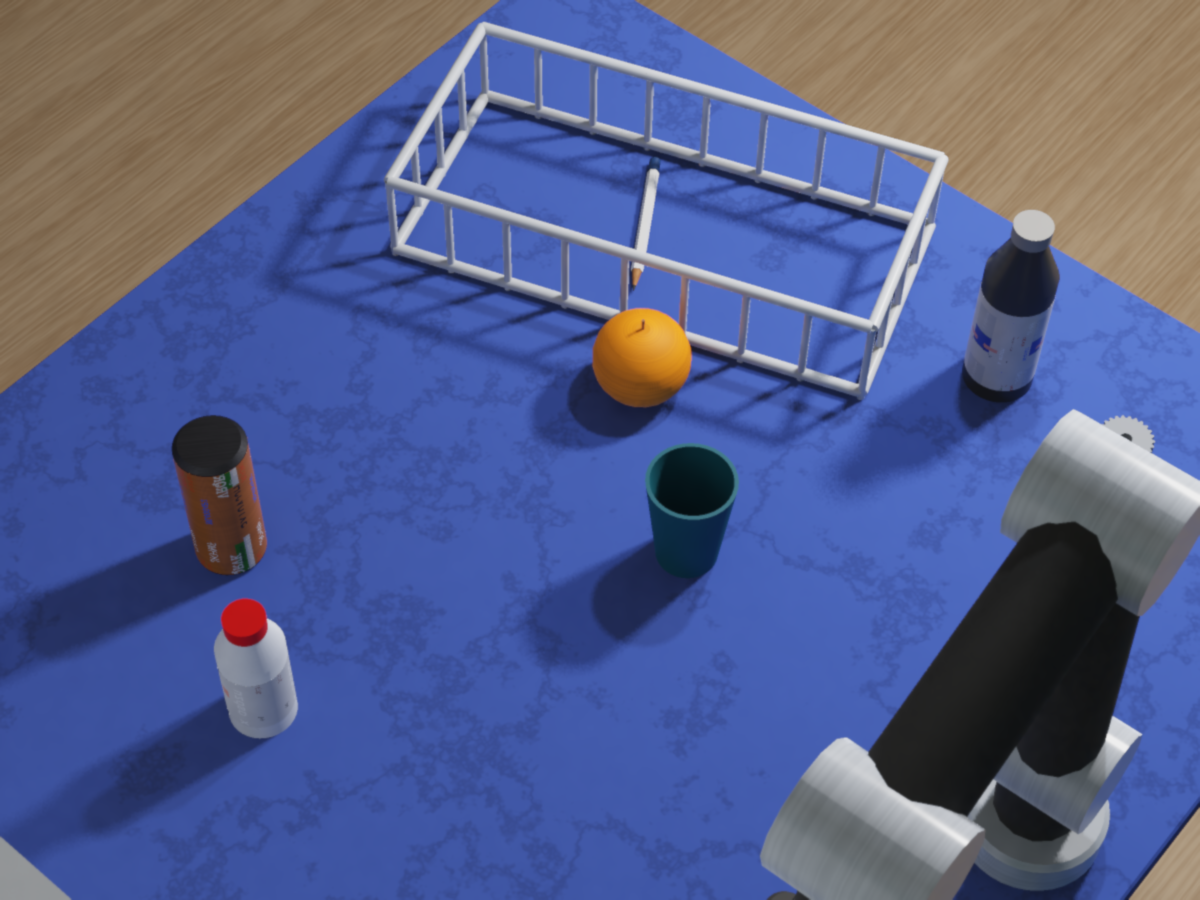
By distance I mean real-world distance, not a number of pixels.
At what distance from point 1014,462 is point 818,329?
194 mm

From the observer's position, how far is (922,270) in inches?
73.82

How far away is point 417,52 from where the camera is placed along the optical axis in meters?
3.220

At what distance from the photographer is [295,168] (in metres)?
1.934

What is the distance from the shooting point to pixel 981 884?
61.15 inches

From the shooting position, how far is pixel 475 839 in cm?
156.9

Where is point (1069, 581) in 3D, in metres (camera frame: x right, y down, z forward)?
(0.235, 0.066, 1.148)

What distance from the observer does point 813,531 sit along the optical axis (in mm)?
1722

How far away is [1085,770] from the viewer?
4.743ft

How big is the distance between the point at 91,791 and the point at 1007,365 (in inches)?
29.51

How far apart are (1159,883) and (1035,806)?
107.7 cm

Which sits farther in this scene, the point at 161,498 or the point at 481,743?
the point at 161,498

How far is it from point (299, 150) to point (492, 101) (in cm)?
118.1

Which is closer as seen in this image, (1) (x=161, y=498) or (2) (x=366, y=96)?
(1) (x=161, y=498)

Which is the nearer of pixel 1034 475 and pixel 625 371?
pixel 1034 475

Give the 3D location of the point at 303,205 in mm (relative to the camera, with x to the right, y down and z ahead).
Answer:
(-247, -204, 1910)

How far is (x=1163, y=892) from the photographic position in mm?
2476
